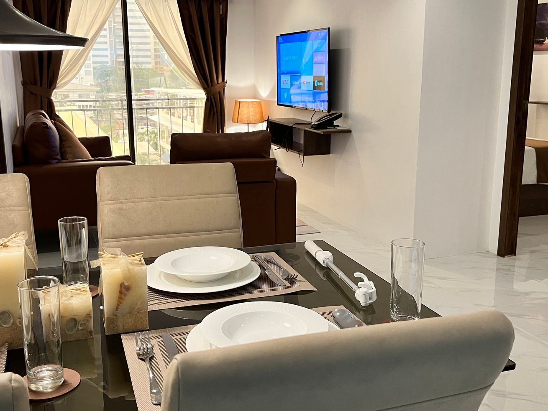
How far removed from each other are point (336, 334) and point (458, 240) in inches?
144

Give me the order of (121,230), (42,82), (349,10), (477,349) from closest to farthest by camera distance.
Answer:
(477,349), (121,230), (349,10), (42,82)

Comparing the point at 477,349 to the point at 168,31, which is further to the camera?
the point at 168,31

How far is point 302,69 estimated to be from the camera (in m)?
5.32

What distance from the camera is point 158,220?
201 centimetres

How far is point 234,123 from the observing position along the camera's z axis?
715cm

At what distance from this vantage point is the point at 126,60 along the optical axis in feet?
22.3

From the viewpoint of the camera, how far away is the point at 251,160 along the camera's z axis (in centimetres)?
382

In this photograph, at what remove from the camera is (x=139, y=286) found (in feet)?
4.07

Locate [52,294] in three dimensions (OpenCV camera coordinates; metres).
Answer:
(-0.39, 0.15, 1.03)

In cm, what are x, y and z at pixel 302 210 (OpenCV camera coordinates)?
(27, 5, 562)

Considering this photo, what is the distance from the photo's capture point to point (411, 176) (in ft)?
13.2

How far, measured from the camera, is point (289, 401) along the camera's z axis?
72cm

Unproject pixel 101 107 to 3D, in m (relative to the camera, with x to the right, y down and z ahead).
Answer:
(-2.00, -1.13, 6.81)

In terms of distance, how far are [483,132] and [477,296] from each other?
1262 millimetres

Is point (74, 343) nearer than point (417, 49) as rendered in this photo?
Yes

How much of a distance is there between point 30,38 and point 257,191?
2760 mm

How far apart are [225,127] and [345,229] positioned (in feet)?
9.53

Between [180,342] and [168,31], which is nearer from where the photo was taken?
[180,342]

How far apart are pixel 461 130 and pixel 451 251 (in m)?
0.84

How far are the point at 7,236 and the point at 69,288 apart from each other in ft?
2.51

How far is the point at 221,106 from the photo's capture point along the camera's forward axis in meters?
7.17

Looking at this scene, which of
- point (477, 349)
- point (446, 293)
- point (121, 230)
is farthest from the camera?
point (446, 293)
